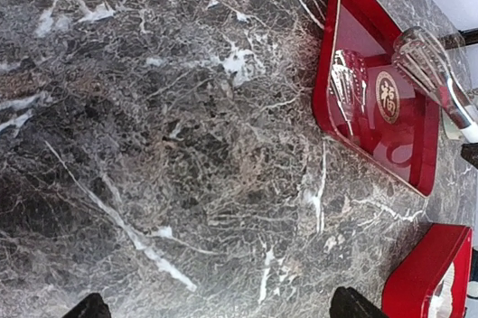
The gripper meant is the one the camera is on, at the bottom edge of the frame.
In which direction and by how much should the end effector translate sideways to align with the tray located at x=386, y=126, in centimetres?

17.2 centimetres to the right.

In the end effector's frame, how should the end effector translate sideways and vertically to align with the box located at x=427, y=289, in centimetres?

21.6 centimetres to the right and 14.8 centimetres down.

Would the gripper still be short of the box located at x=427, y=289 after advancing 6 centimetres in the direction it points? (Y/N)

Y.

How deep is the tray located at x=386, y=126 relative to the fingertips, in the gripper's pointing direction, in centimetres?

20.7 centimetres.

